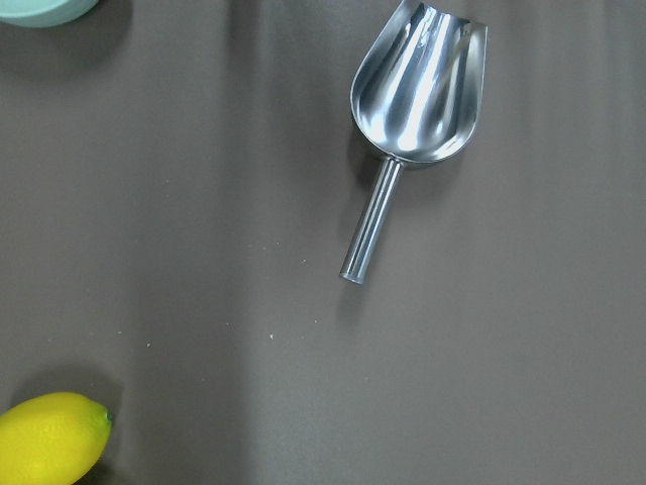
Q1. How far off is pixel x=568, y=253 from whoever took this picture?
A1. about 38.9 cm

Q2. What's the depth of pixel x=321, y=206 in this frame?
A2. about 38.2 cm

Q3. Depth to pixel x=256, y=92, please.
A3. about 38.2 cm

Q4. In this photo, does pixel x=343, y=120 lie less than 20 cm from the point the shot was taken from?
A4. no

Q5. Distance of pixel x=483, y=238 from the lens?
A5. about 38.6 cm

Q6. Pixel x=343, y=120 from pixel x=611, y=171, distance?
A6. about 23.0 cm

